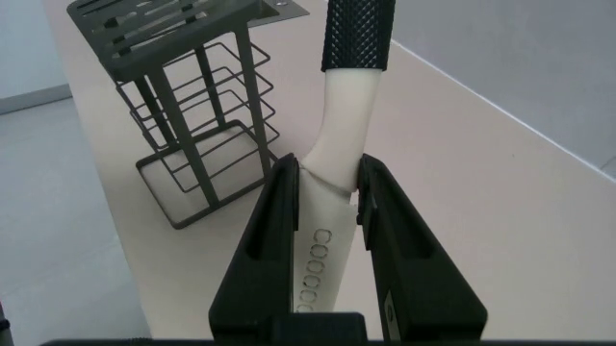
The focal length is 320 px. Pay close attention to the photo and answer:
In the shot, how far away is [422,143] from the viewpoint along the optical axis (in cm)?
43.4

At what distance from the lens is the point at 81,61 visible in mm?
541

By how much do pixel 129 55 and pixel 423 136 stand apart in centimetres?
37.0

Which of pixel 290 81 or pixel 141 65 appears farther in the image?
pixel 290 81

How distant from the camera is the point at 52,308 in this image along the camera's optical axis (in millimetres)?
1004

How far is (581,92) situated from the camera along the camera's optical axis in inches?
16.90

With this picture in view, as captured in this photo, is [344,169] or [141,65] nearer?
[344,169]

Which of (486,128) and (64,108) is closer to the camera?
(486,128)

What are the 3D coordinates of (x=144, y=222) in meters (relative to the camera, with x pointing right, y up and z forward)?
(-0.183, -0.056, 0.357)

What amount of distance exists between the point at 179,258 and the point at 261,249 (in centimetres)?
28.5

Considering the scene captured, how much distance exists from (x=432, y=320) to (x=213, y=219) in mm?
323

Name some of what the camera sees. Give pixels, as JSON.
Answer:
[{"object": "knife", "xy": [345, 108]}]

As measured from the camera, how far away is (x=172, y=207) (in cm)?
36.5

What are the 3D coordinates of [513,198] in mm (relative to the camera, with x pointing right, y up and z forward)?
(256, -31, 382)

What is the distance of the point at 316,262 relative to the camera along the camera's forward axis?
12.9 cm

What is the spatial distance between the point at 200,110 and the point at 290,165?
40.0 cm

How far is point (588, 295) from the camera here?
0.313 m

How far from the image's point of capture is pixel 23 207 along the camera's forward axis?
1.237 meters
